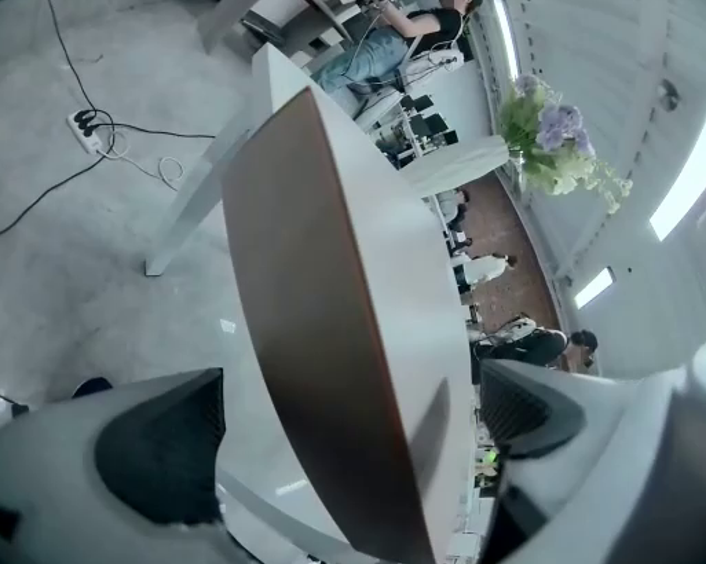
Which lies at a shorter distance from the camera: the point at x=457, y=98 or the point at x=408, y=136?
Closer: the point at x=408, y=136

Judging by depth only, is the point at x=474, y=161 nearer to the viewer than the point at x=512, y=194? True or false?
true

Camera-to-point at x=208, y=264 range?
0.76 metres.

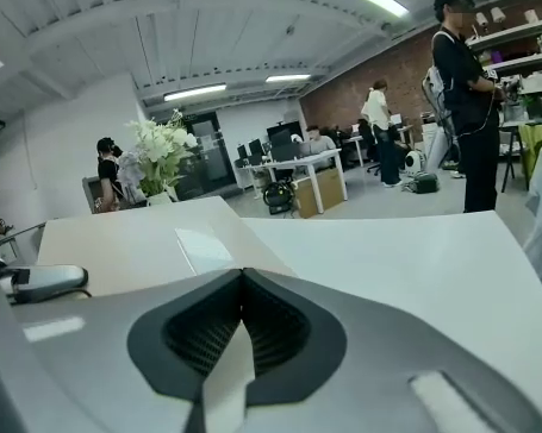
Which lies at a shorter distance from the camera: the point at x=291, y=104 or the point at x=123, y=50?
Closer: the point at x=123, y=50

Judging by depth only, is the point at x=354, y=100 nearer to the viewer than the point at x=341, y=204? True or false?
false

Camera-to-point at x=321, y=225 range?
0.50 metres.

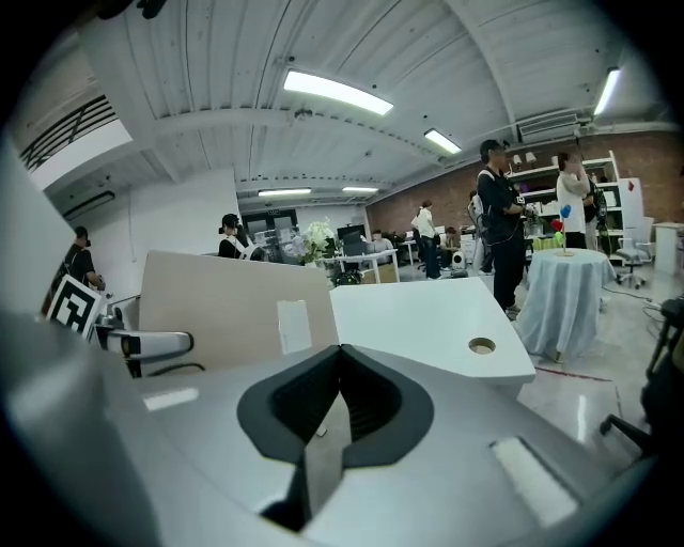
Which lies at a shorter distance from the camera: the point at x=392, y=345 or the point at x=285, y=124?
Closer: the point at x=392, y=345

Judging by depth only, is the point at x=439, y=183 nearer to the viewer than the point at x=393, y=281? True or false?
false

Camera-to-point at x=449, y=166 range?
3.35 metres.

